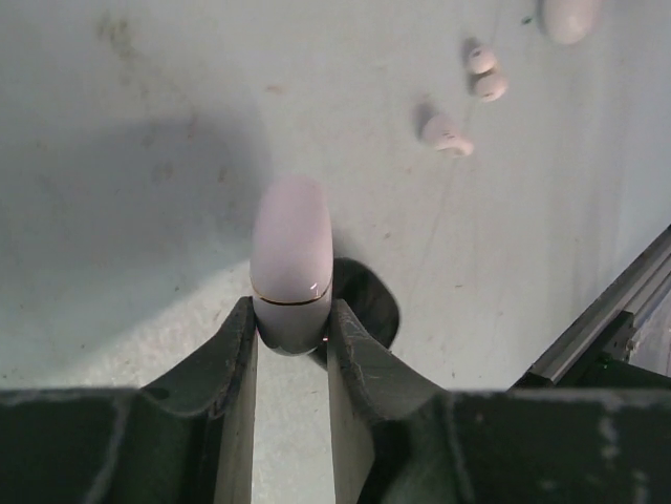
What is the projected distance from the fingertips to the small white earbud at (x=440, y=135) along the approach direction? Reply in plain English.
Moving straight along its axis, the tool tip reaches the level of the small white earbud at (x=440, y=135) after 0.096 m.
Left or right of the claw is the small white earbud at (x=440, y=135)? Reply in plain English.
For alignment with the small white earbud at (x=440, y=135), the direction of travel is right.
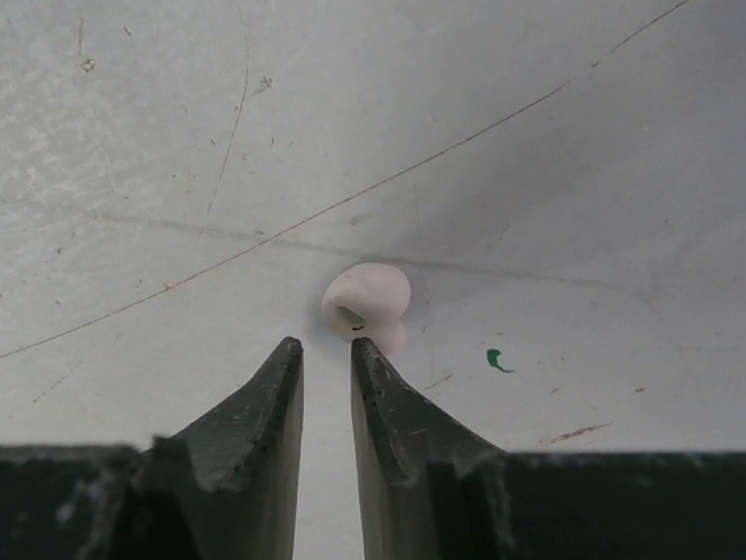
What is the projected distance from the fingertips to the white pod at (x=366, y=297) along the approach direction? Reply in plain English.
Moving straight along its axis, the tool tip reaches the level of the white pod at (x=366, y=297) after 0.013 m.
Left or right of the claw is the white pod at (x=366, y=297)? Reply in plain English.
For alignment with the white pod at (x=366, y=297), the direction of travel is right.
